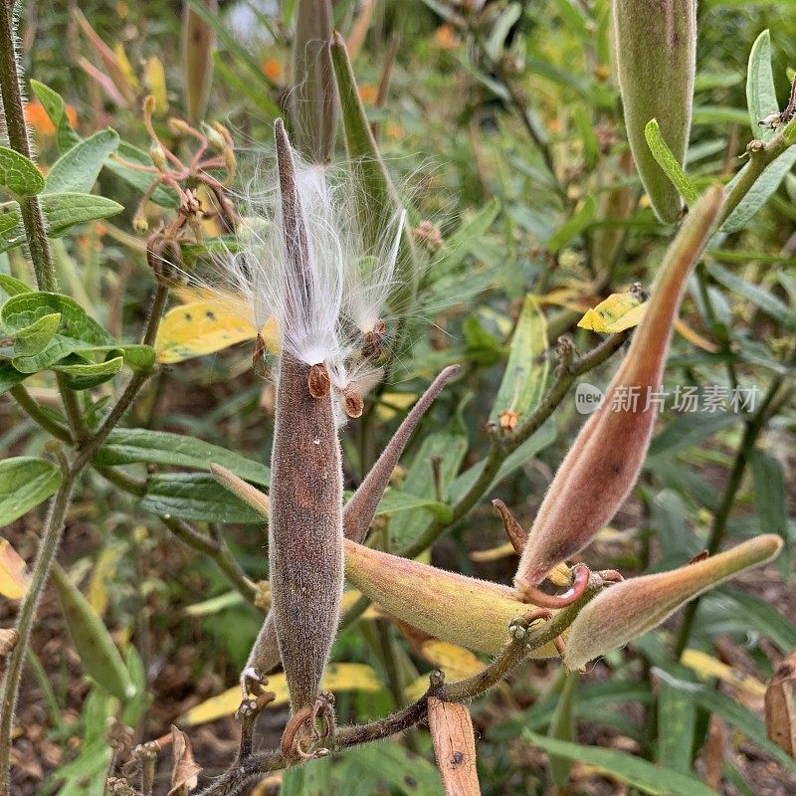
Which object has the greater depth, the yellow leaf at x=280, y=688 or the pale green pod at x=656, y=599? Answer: the yellow leaf
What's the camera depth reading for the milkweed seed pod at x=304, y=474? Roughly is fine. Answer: 219 mm
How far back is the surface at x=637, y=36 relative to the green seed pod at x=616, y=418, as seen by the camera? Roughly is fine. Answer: 44 mm
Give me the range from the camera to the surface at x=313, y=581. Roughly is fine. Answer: 220 mm
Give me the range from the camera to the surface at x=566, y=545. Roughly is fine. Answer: 215 mm
